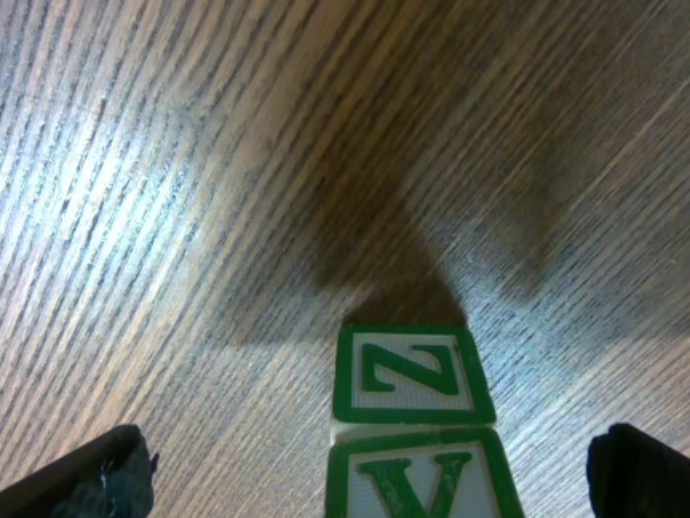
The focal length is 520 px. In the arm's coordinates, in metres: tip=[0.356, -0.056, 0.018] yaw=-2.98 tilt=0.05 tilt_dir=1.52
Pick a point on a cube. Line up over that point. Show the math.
Cube: at (420, 488)
Going straight down, the gripper lands at: (372, 452)
Gap right in the picture ~ 0.008 m
Gap up in the picture ~ 0.007 m, after correcting for the viewing angle (in raw pixels, the point is below the landing spot)
Picture right, in the arm's axes = (cos(yaw), sin(yaw)) = (cos(-2.98), sin(-2.98)) = (-0.987, -0.161)
Picture up, in the arm's axes = (-sin(yaw), cos(yaw)) = (0.161, -0.987)
Move = gap right * picture right + gap up * picture up = 0.008 * (-0.987, -0.161) + 0.007 * (0.161, -0.987) = (-0.007, -0.008) m
Target = tip + move = (0.356, -0.056) + (-0.007, -0.008) = (0.349, -0.064) m
Distance to move = sqrt((-0.007)**2 + (-0.008)**2) = 0.011 m
Lined up before the move (within 0.02 m)? 0.011 < 0.02, so yes
